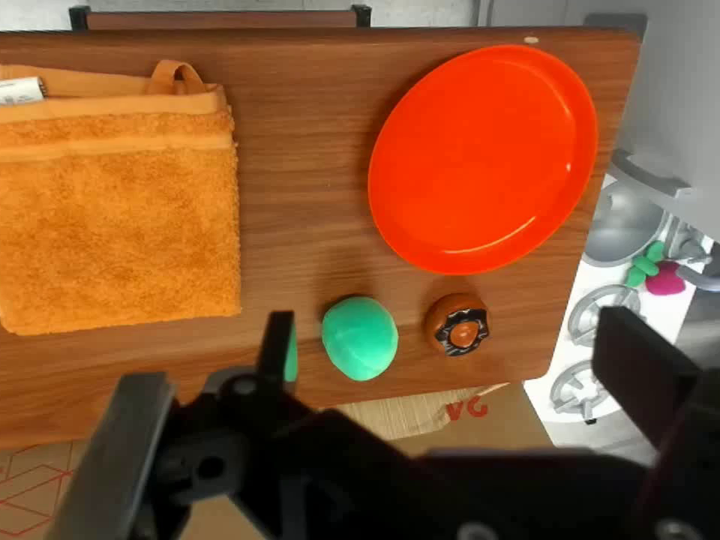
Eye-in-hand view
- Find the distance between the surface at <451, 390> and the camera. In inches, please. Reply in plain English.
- Roughly 23.5 inches from the viewpoint.
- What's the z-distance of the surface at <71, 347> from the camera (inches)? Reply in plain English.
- Roughly 17.6 inches from the viewpoint.
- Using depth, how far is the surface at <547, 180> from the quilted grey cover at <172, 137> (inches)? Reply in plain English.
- I can't spot any quilted grey cover.
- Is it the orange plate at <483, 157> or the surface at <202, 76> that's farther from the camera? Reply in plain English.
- The orange plate at <483, 157> is further.
